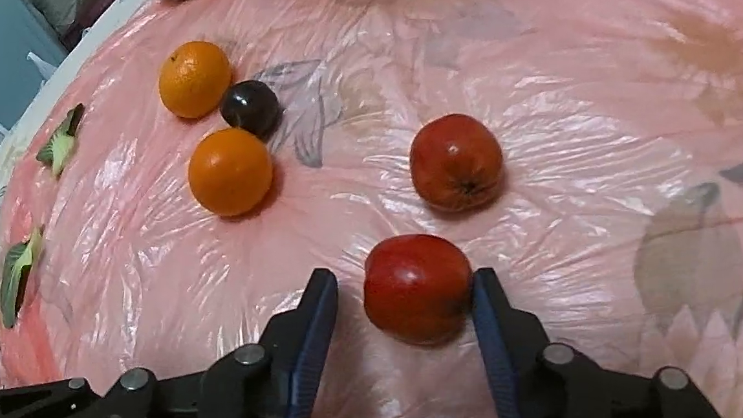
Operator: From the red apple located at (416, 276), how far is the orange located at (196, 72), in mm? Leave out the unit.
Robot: 162
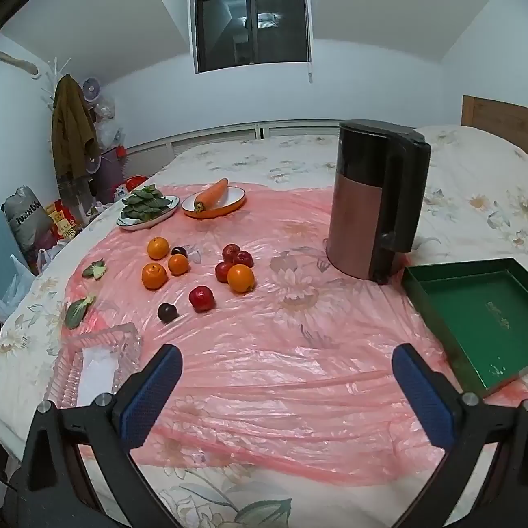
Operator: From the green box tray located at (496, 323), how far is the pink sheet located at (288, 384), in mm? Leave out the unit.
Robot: 318
